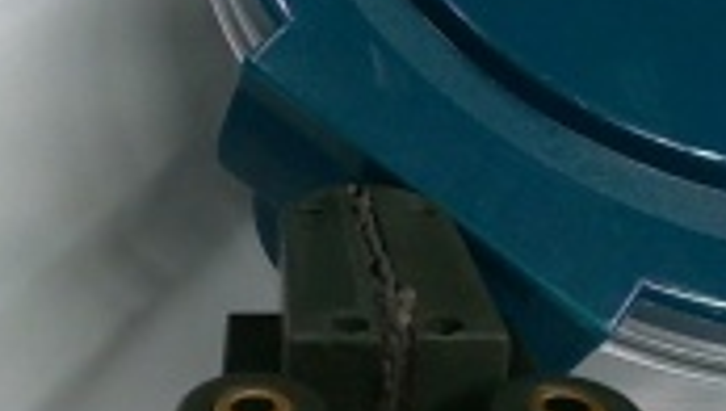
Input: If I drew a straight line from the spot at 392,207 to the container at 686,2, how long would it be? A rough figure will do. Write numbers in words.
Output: Fifty-three millimetres.
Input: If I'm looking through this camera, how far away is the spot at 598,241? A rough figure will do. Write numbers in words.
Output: Ninety-six millimetres.
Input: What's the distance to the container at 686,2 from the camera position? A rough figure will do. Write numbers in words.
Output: One hundred twenty millimetres.
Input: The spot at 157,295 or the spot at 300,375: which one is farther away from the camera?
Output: The spot at 157,295.
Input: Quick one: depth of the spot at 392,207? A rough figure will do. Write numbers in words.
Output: Ninety-three millimetres.
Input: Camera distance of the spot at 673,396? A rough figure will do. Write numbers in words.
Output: One hundred seventy-four millimetres.
